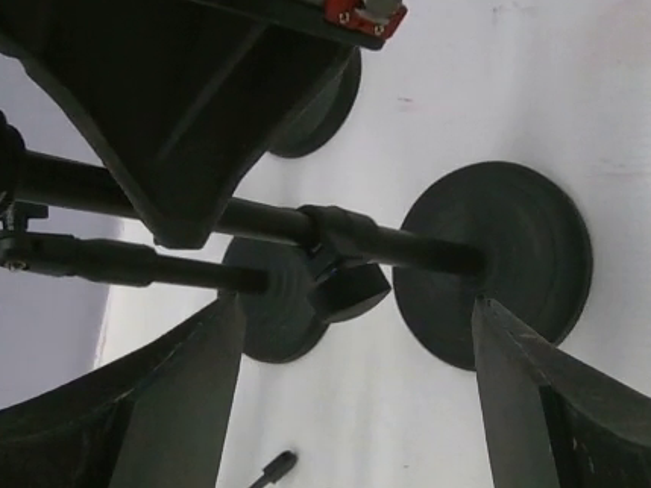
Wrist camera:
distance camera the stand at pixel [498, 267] I'd estimate 0.305 metres.
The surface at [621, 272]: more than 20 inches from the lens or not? Nope.
